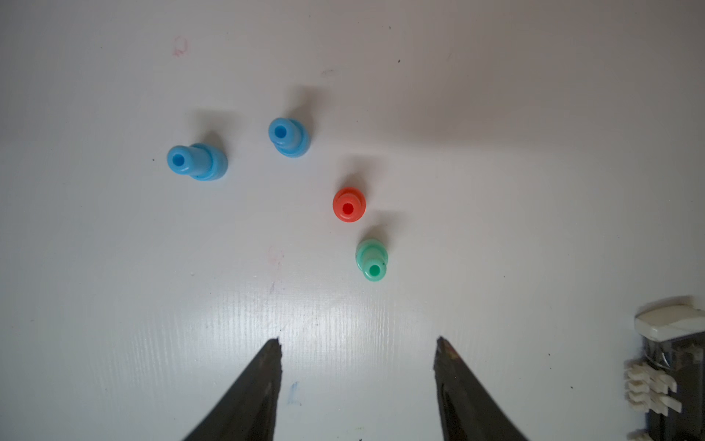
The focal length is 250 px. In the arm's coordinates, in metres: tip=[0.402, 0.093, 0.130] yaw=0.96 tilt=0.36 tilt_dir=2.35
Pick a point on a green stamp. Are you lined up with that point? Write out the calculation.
Green stamp: at (371, 262)
Where the gripper would land: (350, 263)
Gap right in the picture ≈ 0.014 m
Gap up in the picture ≈ 0.011 m
Picture right, in the arm's axes = (cos(yaw), sin(yaw)) = (cos(0.96), sin(0.96)) = (0.574, 0.819)
Picture up, in the arm's axes = (-sin(yaw), cos(yaw)) = (-0.819, 0.574)
Move = gap right * picture right + gap up * picture up = 0.014 * (0.574, 0.819) + 0.011 * (-0.819, 0.574) = (-0.001, 0.018) m
Goal = tip + move = (0.402, 0.093) + (-0.001, 0.018) = (0.401, 0.111) m
Distance to move = sqrt((-0.001)^2 + 0.018^2) = 0.018 m
Lined up (within 0.02 m)? 0.018 < 0.02, so yes
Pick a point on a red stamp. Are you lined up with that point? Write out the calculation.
Red stamp: at (349, 205)
Where the gripper would land: (350, 263)
Gap right in the picture ≈ -0.002 m
Gap up in the picture ≈ 0.048 m
Picture right, in the arm's axes = (cos(yaw), sin(yaw)) = (cos(0.96), sin(0.96)) = (0.574, 0.819)
Picture up, in the arm's axes = (-sin(yaw), cos(yaw)) = (-0.819, 0.574)
Move = gap right * picture right + gap up * picture up = -0.002 * (0.574, 0.819) + 0.048 * (-0.819, 0.574) = (-0.040, 0.026) m
Goal = tip + move = (0.402, 0.093) + (-0.040, 0.026) = (0.362, 0.119) m
Distance to move = sqrt((-0.040)^2 + 0.026^2) = 0.048 m
Lined up (within 0.02 m)? 0.048 >= 0.02, so no
